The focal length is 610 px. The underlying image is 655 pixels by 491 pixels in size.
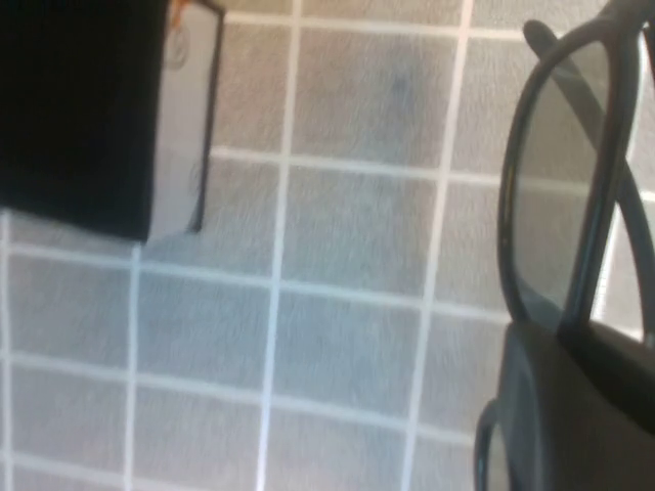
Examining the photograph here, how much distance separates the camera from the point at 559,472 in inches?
2.76

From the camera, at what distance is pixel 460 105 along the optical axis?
0.176 metres

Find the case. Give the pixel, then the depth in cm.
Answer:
(92, 113), 15.8 cm

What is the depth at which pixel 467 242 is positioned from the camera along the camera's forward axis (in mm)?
182

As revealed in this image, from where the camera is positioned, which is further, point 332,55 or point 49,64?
point 332,55

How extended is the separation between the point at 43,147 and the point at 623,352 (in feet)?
0.470

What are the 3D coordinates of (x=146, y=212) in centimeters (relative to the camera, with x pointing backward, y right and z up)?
(-16.2, -4.5, 1.1)

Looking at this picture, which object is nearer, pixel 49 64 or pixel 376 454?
pixel 49 64

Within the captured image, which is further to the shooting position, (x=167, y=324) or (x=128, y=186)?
(x=167, y=324)

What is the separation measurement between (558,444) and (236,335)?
0.137 metres

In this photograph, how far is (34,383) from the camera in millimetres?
219

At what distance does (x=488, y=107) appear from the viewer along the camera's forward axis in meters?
0.175

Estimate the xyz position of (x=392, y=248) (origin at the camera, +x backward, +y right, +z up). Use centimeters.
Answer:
(-18.7, 2.2, 0.1)

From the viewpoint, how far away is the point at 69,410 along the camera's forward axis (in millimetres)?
218

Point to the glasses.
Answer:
[574,206]

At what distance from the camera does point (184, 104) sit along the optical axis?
6.75 inches

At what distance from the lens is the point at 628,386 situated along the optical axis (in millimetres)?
92

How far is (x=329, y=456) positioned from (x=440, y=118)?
0.113 m

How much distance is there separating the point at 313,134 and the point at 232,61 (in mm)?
33
